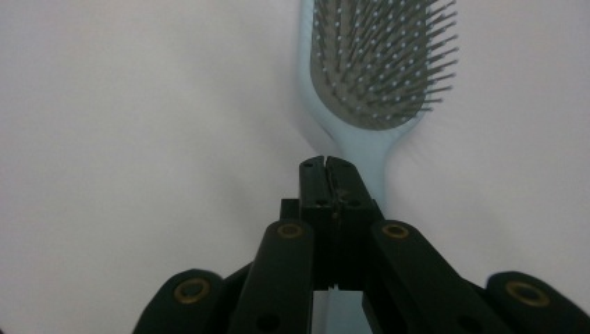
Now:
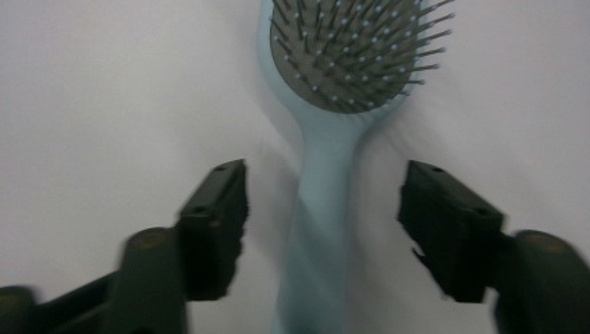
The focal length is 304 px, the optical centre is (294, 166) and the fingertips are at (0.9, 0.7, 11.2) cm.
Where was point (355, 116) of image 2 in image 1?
[384, 131]
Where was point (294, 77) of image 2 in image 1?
[332, 102]
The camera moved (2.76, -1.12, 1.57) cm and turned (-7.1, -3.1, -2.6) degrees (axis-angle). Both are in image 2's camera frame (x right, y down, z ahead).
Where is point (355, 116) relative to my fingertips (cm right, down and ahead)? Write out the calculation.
Same point in image 1: (384, 131)
Lens distortion: small
With the camera's turn undone = (384, 131) rotated by (7.1, 3.1, 2.6) degrees = (407, 96)
Parallax in x = 407 - 355 = 52 px
Pixels from centre = 407 - 294 = 113 px
Depth = (focal length * move right - pixels from centre * move ahead) / parallax = (304 * 2.76 - 113 * 1.57) / 52 = (839.04 - 177.41) / 52 = 661.63 / 52 = 12.7 cm
Right of the camera = (x - centre x) * depth / focal length = (355 - 294) * 12.7 / 304 = 2.5 cm
Down from the camera = (y - centre y) * depth / focal length = (116 - 166) * 12.7 / 304 = -2.1 cm
From the fingertips = (right, down, depth) - fingertips = (2.5, -2.1, 12.7) - (0.9, 0.7, 11.2) = (1.6, -2.8, 1.5) cm
If I closed now, would that point be between the fingertips? no
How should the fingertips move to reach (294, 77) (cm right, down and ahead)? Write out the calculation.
Same point in image 1: (332, 102)
Lens distortion: small
With the camera's turn undone = (332, 102) rotated by (7.1, 3.1, 2.6) degrees = (354, 63)
Parallax in x = 354 - 294 = 60 px
Pixels from centre = 354 - 294 = 60 px
Depth = (focal length * move right - pixels from centre * move ahead) / parallax = (304 * 2.76 - 60 * 1.57) / 60 = (839.04 - 94.2) / 60 = 744.84 / 60 = 12.4 cm
Right of the camera = (x - centre x) * depth / focal length = (294 - 294) * 12.4 / 304 = 0.0 cm
Down from the camera = (y - centre y) * depth / focal length = (77 - 166) * 12.4 / 304 = -3.6 cm
From the fingertips = (right, down, depth) - fingertips = (0.0, -3.6, 12.4) - (0.9, 0.7, 11.2) = (-0.9, -4.3, 1.2) cm
If I closed now, would that point be between the fingertips? no
